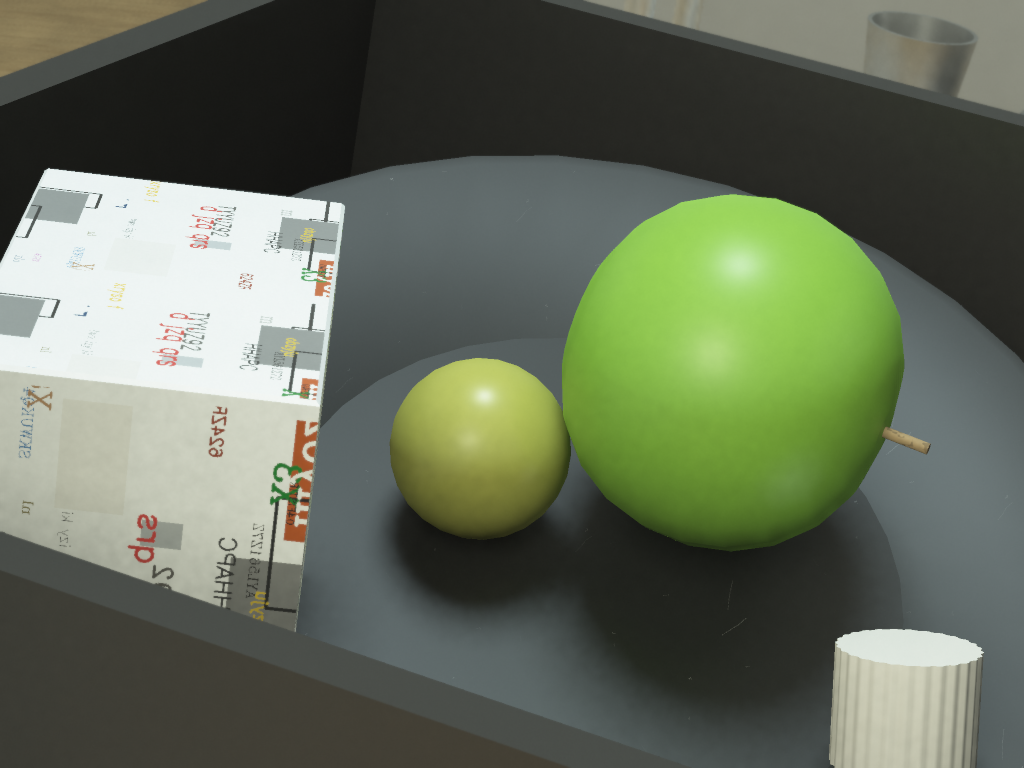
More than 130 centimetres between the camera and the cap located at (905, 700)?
no

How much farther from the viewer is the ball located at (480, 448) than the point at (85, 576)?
~18.9 centimetres

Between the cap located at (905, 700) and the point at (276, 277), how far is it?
~15.4 centimetres

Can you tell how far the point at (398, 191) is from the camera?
~71.6 centimetres

